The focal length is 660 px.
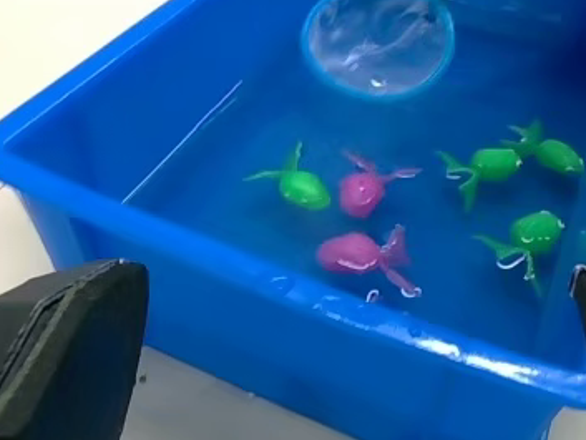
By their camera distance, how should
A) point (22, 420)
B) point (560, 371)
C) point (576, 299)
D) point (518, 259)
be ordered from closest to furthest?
point (22, 420), point (576, 299), point (560, 371), point (518, 259)

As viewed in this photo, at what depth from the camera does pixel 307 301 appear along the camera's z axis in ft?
0.518

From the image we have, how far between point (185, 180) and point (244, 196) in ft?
0.088

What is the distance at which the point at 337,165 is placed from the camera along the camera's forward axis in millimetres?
294

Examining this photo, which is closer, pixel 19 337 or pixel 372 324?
pixel 19 337

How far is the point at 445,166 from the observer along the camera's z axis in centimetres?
29.3

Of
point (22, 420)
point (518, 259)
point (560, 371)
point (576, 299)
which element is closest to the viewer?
point (22, 420)

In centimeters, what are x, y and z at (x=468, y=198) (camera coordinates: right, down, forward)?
(7.5, -0.9, 27.4)

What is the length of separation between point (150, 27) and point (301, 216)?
9.3 cm

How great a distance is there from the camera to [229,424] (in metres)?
0.224

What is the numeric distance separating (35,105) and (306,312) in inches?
4.68

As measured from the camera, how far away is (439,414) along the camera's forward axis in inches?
6.89

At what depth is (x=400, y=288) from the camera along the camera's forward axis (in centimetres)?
24.3

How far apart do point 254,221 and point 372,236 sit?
49 millimetres

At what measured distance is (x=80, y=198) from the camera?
182 mm

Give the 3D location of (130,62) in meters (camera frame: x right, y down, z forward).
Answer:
(-0.059, -0.058, 0.244)

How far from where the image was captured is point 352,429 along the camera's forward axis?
21.0 centimetres

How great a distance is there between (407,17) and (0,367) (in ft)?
0.931

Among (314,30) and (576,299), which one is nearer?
(576,299)

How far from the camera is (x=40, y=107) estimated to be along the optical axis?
0.215 meters

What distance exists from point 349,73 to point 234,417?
0.532 feet

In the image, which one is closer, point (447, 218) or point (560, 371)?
point (560, 371)

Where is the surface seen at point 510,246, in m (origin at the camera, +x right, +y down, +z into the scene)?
(0.087, 0.010, 0.255)
